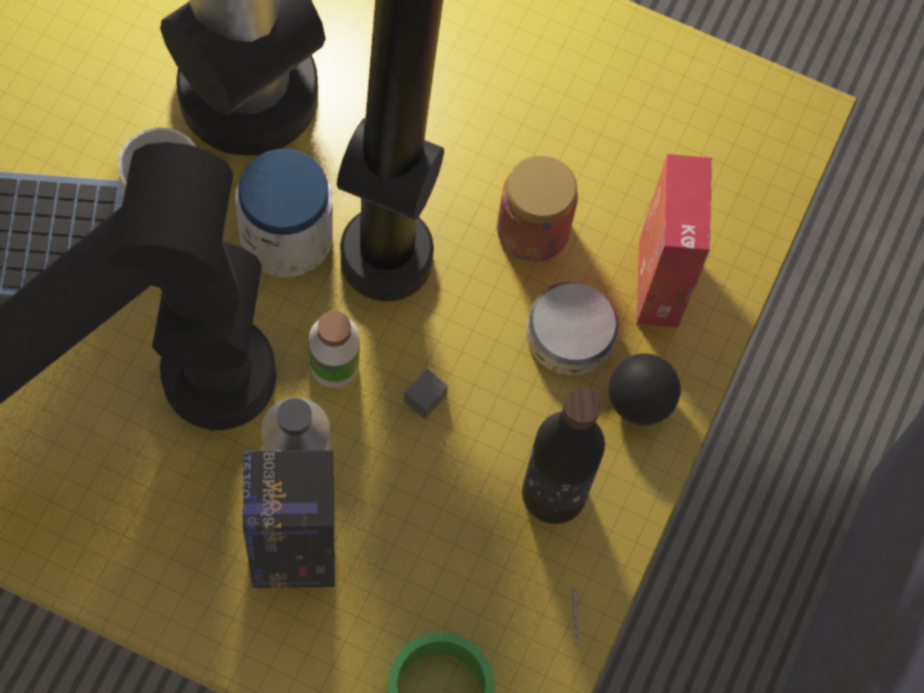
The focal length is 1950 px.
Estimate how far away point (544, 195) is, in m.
1.80
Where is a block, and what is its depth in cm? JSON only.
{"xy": [425, 394], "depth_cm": 179.6}
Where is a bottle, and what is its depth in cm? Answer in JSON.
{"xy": [334, 349], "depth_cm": 175.1}
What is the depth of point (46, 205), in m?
1.86
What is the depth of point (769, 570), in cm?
270.3
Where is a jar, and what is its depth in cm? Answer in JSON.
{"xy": [285, 212], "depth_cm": 177.0}
